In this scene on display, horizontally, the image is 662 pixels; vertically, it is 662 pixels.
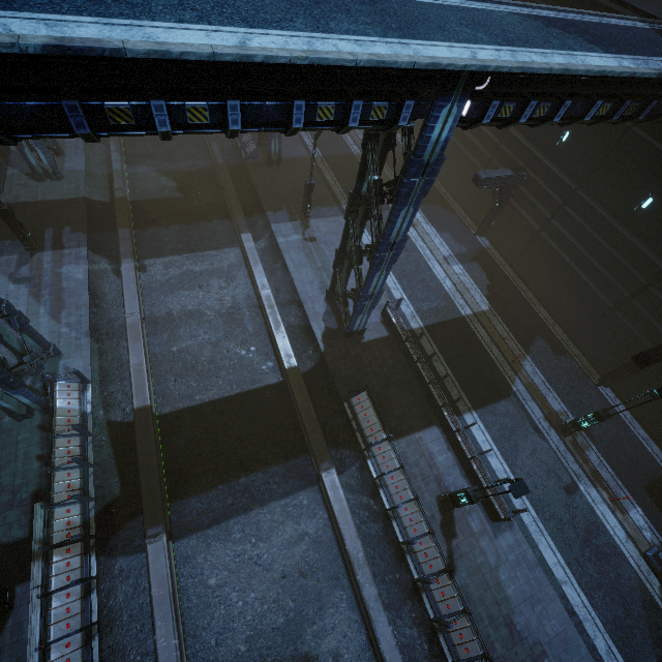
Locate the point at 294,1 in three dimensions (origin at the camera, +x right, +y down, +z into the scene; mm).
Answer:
(-796, -7142, 7176)

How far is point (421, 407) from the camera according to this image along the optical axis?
15.8 metres

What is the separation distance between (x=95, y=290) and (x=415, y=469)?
17677mm

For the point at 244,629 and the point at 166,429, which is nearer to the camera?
the point at 244,629

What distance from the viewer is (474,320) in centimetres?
1934

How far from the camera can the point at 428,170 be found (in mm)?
9656

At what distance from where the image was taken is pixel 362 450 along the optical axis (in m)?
14.3

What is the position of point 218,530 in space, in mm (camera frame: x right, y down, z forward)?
(-4352, 7722, 12836)

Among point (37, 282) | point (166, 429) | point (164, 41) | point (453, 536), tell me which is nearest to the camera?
point (164, 41)

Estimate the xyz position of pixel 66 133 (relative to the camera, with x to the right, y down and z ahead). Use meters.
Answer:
(-4.89, -3.64, 6.12)

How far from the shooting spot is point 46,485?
35.6ft

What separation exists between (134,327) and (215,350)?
3.88m

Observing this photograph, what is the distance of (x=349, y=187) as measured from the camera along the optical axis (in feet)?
79.8

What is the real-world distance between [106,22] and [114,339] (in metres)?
13.9

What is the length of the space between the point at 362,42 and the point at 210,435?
14399 mm

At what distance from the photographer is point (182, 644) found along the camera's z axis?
10844mm

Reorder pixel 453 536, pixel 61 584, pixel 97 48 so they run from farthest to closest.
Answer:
pixel 453 536 > pixel 61 584 > pixel 97 48

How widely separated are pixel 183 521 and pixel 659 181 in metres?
24.6

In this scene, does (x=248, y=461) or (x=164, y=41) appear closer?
(x=164, y=41)

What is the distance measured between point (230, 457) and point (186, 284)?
392 inches

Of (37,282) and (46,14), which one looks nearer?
(46,14)

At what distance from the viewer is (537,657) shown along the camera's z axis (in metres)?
11.5

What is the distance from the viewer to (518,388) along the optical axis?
17.3 meters
